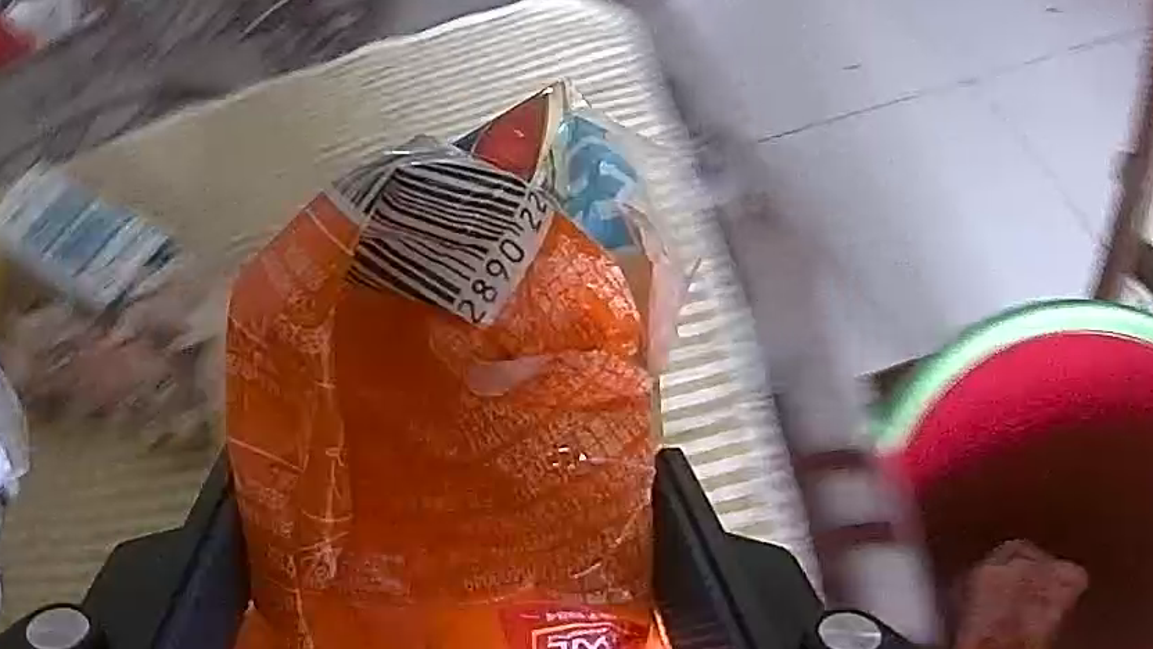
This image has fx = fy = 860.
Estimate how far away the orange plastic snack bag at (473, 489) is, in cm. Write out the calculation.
Real size: about 4.9 cm
Edge pixels: (243, 529), (657, 458)
Apparent size = sqrt((657 - 243)^2 + (529 - 458)^2) = 420 px
Depth = focal length * real size / apparent size = 860 * 4.9 / 420 = 10.0 cm
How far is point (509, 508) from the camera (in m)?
0.093
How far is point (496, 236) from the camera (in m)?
0.095
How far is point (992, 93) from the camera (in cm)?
136.8
